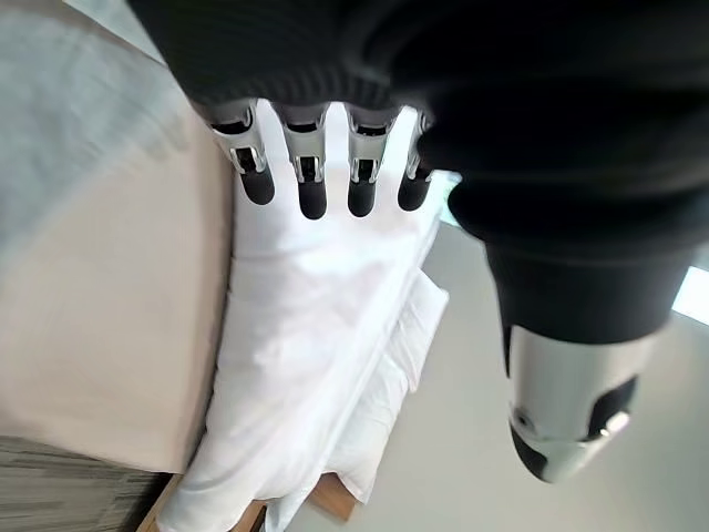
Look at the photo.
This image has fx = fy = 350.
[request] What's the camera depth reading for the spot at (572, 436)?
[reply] 75 millimeters.
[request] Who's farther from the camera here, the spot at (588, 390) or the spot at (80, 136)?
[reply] The spot at (80, 136).
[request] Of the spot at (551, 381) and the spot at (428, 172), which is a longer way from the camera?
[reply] The spot at (428, 172).
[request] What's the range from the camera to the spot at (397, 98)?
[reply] 66 millimeters.
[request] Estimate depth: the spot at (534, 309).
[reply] 62 millimeters.
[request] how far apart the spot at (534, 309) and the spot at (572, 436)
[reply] 34 millimeters.
